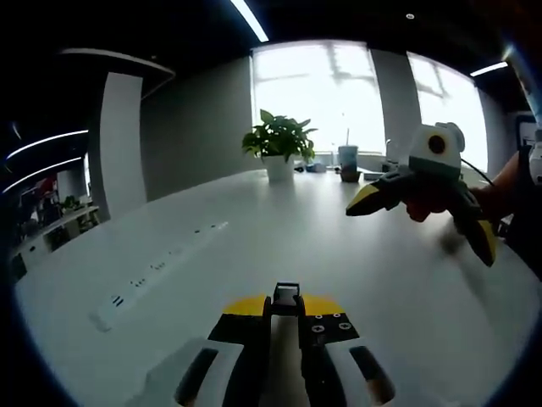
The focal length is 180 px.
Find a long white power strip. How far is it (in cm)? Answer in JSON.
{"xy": [138, 284], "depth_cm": 16.9}
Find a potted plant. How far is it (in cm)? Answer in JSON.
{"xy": [279, 139], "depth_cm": 78.9}
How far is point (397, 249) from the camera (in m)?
0.212
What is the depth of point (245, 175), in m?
1.297
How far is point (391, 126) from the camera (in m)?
1.796
